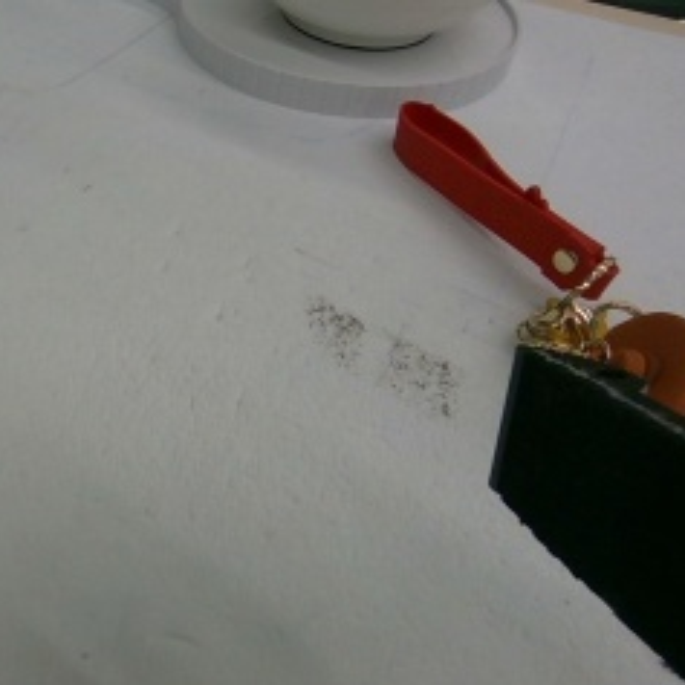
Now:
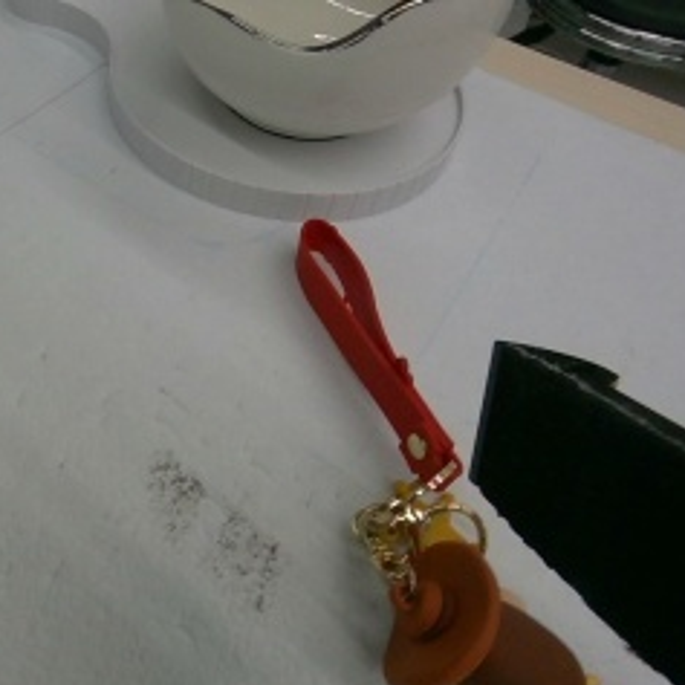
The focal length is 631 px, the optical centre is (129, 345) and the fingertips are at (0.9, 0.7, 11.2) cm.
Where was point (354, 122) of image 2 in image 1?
[421, 17]
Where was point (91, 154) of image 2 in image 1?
[176, 81]
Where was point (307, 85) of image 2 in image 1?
out of view
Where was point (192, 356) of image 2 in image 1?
[319, 224]
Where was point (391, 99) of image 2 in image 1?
out of view
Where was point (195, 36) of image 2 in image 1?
out of view
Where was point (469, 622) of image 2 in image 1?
[680, 372]
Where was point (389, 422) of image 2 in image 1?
[524, 255]
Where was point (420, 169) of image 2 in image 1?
[493, 61]
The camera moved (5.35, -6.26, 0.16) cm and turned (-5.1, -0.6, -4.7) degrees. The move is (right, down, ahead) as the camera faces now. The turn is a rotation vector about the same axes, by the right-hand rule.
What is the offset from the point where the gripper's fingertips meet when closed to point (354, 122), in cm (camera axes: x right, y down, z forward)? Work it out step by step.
In image 1: (421, 17)
Lens distortion: small
Corrected for the turn = (421, 17) rotated by (5.1, 0.6, 4.7) degrees = (474, -33)
Disparity in y = -33 − 122 = -155 px
Pixels from centre = -33 − 345 = -378 px
Depth = (focal length × move down − pixels from centre × move ahead) / disparity = (631 × (-6.26) − (-378) × 0.16) / (-155) = (-3950.06 − (-60.48)) / (-155) = -3889.58 / (-155) = 25.1 cm
Right of the camera = (x − centre x) × depth / focal length = (354 − 129) × 25.1 / 631 = 9.0 cm
Down from the camera = (y − centre y) × depth / focal length = (122 − 345) × 25.1 / 631 = -8.9 cm
Offset = (right, down, depth) − fingertips = (9.0, -8.9, 25.1) − (0.9, 0.7, 11.2) = (8.1, -9.6, 13.9) cm
Would the fingertips close on that exact spot? no
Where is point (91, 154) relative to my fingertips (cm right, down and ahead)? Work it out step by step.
In image 1: (176, 81)
Lens distortion: small
Corrected for the turn = (176, 81) rotated by (5.1, 0.6, 4.7) degrees = (210, 17)
Disparity in y = 17 − 154 = -137 px
Pixels from centre = 17 − 345 = -328 px
Depth = (focal length × move down − pixels from centre × move ahead) / disparity = (631 × (-6.26) − (-328) × 0.16) / (-137) = (-3950.06 − (-52.48)) / (-137) = -3897.58 / (-137) = 28.4 cm
Right of the camera = (x − centre x) × depth / focal length = (91 − 129) × 28.4 / 631 = -1.7 cm
Down from the camera = (y − centre y) × depth / focal length = (154 − 345) × 28.4 / 631 = -8.6 cm
Offset = (right, down, depth) − fingertips = (-1.7, -8.6, 28.4) − (0.9, 0.7, 11.2) = (-2.6, -9.3, 17.2) cm
Would the fingertips close on that exact spot? no
